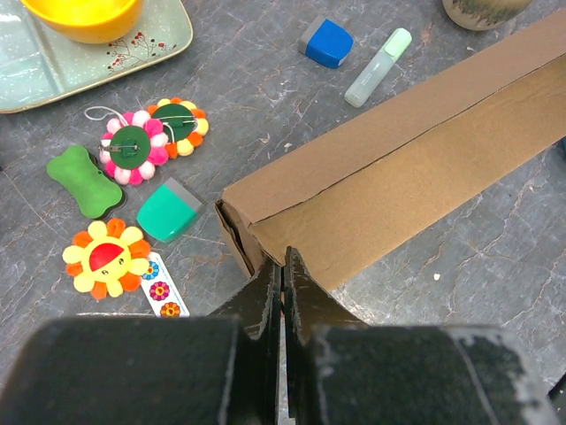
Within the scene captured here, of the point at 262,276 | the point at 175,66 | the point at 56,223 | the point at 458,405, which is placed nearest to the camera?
the point at 458,405

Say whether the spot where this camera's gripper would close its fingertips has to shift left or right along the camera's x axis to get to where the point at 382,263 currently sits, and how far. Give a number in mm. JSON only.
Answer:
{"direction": "right", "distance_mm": 96}

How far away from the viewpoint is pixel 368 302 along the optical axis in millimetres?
336

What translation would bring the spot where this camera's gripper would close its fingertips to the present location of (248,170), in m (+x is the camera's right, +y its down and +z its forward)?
(-0.039, -0.063, 0.207)

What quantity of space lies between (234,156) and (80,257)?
169 millimetres

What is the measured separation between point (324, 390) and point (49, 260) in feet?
1.19

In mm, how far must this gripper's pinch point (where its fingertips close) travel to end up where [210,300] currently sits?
195

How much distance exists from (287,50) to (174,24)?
0.13m

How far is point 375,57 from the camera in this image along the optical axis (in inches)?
15.43

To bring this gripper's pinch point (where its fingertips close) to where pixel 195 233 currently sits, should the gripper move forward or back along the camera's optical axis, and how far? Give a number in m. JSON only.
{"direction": "forward", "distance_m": 0.185}

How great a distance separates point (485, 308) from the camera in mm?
346

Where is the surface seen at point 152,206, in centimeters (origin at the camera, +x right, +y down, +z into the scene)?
(-12.4, -0.6, 31.5)

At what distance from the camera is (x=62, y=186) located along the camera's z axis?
0.33 metres

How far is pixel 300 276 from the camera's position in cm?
11.0

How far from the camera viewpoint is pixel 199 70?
37.8cm

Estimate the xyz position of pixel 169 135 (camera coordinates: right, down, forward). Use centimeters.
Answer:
(-11.5, -7.6, 33.6)

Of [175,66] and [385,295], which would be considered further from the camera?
[175,66]

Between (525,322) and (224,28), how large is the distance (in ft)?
1.48

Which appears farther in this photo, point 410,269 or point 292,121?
point 292,121

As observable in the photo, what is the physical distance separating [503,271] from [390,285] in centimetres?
12.5

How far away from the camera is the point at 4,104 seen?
0.33 m

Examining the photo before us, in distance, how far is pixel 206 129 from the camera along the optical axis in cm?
34.9

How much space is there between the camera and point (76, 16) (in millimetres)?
341

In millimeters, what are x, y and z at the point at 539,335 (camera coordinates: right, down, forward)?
(252, 122, 345)

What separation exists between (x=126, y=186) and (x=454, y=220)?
33.7cm

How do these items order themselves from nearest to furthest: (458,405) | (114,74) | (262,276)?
(458,405) → (262,276) → (114,74)
